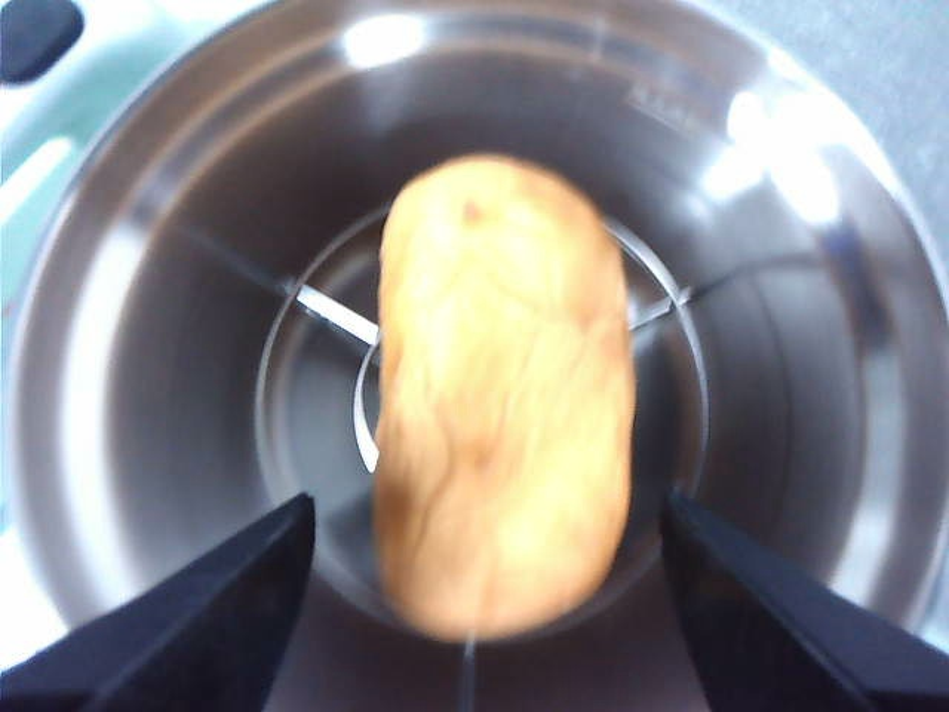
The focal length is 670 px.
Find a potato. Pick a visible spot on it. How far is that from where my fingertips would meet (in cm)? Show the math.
Where the fingertips would meet: pixel (491, 514), depth ~ 12.3 cm
Potato: pixel (503, 447), depth ~ 11.1 cm
Ahead = object depth - fingertip depth = 11.1 - 12.3 = -1.2 cm
Right of the fingertips ~ 0.2 cm
Down from the fingertips ~ -1.4 cm
Straight-line distance = sqrt(ahead**2 + right**2 + down**2) = sqrt((-1.2)**2 + 0.2**2 + (-1.4)**2) = 1.9 cm
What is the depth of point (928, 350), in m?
0.12
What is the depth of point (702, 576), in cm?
10.2
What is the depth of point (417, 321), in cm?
11.4
